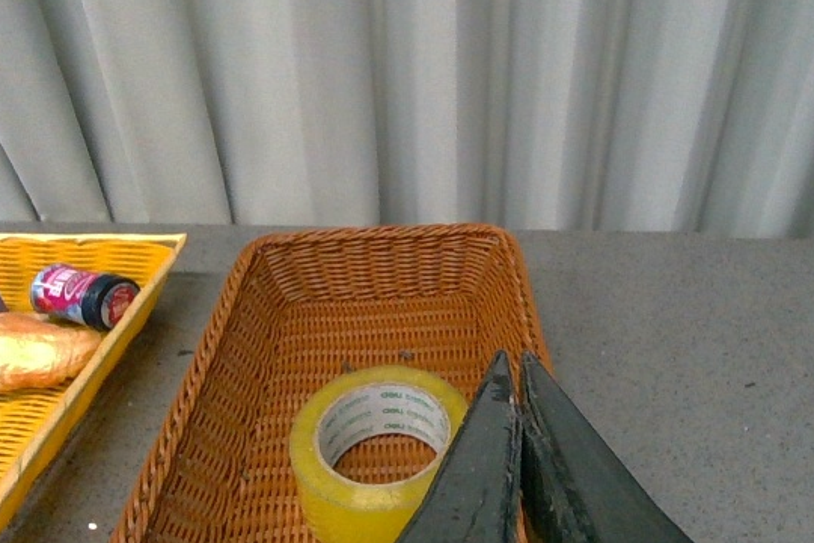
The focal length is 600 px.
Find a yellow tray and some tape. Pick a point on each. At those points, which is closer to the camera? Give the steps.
Yellow tray: pixel (17, 430), depth ≈ 42.7 cm
Tape: pixel (359, 518), depth ≈ 31.1 cm
Depths: 31.1 < 42.7
Closer: tape
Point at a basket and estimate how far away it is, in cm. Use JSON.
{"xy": [318, 305], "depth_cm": 54.0}
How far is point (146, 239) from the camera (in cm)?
54.4
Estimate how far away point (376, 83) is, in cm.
62.4
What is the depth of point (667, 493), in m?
0.39
